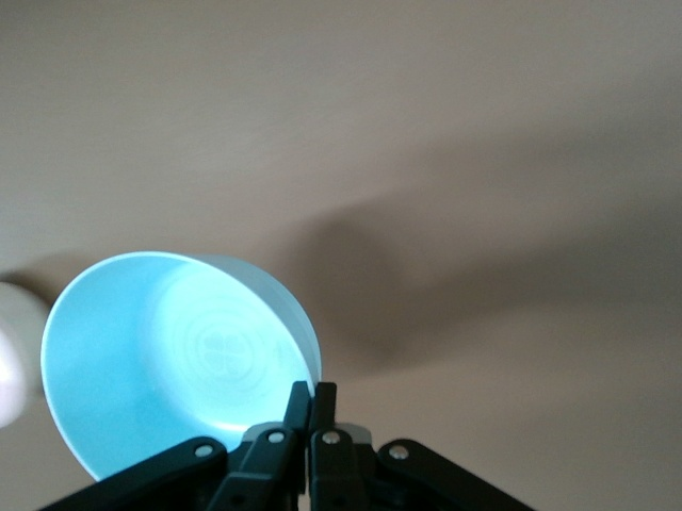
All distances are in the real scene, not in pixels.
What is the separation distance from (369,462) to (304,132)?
204 millimetres

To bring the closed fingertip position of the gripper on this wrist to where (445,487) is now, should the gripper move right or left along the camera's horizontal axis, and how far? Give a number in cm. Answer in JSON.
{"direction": "right", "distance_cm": 3.5}

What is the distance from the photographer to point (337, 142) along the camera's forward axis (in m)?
0.259

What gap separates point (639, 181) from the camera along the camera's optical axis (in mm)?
230

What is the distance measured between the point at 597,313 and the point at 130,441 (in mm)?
266

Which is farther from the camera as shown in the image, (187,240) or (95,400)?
(187,240)

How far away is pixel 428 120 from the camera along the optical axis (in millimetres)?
245

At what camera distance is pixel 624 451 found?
276mm

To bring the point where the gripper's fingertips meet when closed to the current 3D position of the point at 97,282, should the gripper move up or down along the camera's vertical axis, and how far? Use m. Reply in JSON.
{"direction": "up", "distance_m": 0.049}

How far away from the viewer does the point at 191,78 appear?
0.874 ft

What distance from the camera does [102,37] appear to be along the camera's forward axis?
270 mm

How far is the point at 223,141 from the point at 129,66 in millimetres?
80

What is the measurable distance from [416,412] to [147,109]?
285 millimetres

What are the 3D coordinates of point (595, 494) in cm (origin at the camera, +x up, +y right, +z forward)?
(-16.8, 17.8, 28.9)

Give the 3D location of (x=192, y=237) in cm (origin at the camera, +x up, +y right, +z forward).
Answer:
(1.4, -11.0, 29.8)

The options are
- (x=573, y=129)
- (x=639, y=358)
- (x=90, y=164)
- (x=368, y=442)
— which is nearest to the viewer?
(x=368, y=442)

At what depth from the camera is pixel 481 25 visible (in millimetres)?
226

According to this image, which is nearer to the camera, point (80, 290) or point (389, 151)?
point (80, 290)

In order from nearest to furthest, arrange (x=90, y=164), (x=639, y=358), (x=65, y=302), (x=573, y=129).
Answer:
(x=65, y=302), (x=573, y=129), (x=639, y=358), (x=90, y=164)

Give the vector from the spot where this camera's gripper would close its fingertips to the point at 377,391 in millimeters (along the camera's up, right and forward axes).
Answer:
(-39, 36, 138)

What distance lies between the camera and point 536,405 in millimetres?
280

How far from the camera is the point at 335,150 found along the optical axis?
26.1 cm

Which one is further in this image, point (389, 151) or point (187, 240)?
point (187, 240)

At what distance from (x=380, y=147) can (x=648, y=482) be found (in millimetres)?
290

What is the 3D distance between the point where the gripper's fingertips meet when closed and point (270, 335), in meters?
0.047

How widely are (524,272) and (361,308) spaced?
0.354 ft

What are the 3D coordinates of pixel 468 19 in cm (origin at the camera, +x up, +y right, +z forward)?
(13.2, 6.9, 22.7)
